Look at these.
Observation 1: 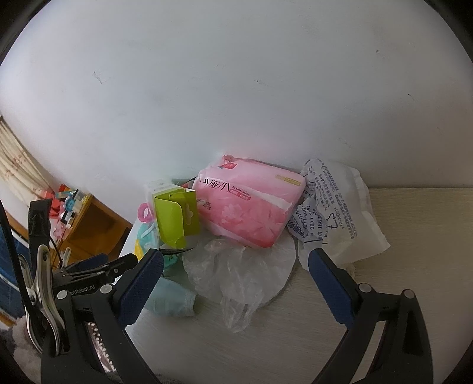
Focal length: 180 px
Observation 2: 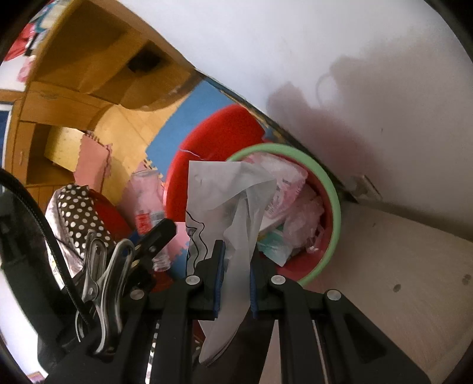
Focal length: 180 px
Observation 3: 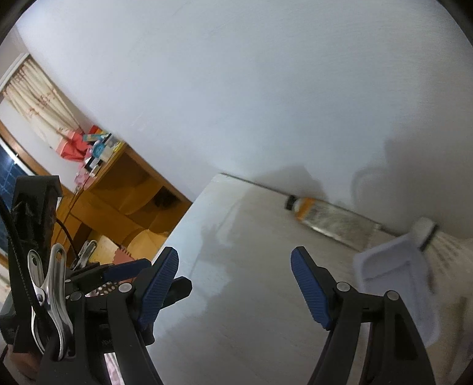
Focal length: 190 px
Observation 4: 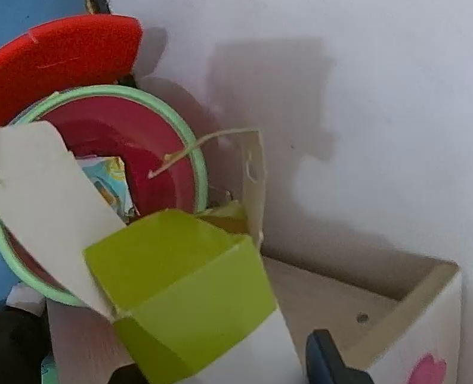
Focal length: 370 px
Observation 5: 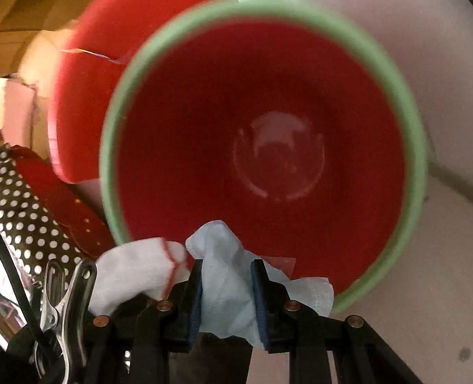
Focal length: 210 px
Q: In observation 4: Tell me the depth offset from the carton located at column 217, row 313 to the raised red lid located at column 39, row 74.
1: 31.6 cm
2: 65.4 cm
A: 1
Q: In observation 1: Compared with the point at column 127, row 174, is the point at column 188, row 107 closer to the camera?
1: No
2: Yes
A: 2
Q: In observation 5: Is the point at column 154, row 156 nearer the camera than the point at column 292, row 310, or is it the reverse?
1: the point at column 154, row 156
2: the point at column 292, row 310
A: 2
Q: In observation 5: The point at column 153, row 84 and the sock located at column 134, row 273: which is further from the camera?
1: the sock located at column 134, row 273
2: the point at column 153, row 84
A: 2
